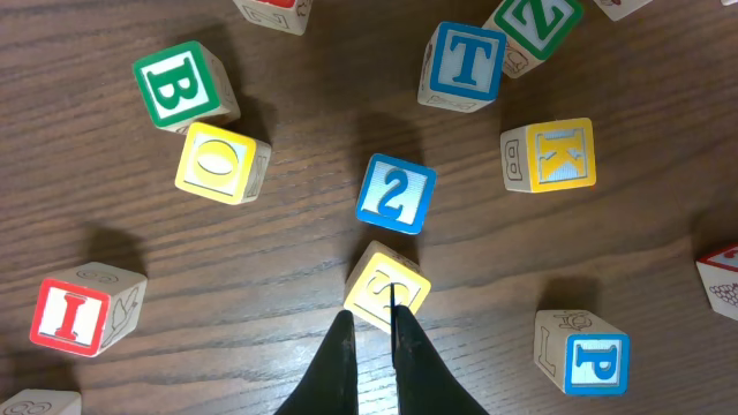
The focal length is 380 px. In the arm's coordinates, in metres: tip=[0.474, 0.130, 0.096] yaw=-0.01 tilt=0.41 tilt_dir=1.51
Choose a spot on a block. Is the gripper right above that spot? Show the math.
Block: pixel (186, 88)
Spot straight below the gripper: (362, 280)
Error right in the image ≈ -0.075 m
Error up in the image ≈ 0.082 m
Image right, in the arm's axes = (cos(yaw), sin(yaw)) = (cos(-0.01), sin(-0.01)) = (1.000, -0.010)
Image up, in the arm's axes = (-sin(yaw), cos(yaw)) = (0.010, 1.000)
Move = error right × image right + error up × image up = -0.075 × (1.000, -0.010) + 0.082 × (0.010, 1.000) = (-0.074, 0.083) m
Goal = tip + move = (0.474, 0.130) + (-0.074, 0.083) = (0.400, 0.213) m
Length of the move = √((-0.074)² + 0.083²) = 0.111 m
Lined up (within 0.02 m)? 0.111 ≥ 0.02, so no
